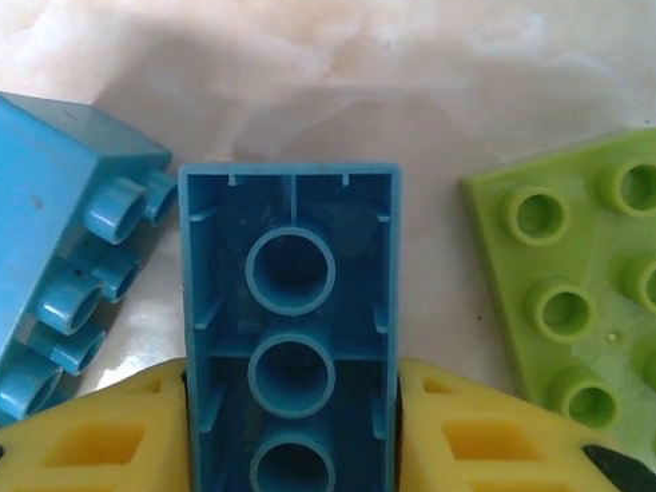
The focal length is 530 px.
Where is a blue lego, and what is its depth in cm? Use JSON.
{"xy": [289, 245], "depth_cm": 8.7}
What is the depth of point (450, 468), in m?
0.059
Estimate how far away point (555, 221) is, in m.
0.083
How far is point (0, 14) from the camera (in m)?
0.101
